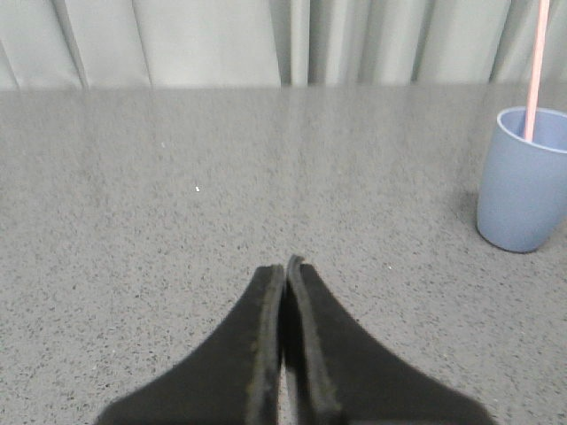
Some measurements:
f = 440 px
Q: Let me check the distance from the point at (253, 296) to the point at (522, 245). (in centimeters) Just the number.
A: 34.4
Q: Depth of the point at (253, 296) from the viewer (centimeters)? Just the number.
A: 9.6
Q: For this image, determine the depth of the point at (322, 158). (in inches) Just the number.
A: 19.5
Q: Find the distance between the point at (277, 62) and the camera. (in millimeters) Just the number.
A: 635
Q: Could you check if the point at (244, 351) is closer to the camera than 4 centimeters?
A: Nope
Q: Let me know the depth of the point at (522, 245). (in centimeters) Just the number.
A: 37.1
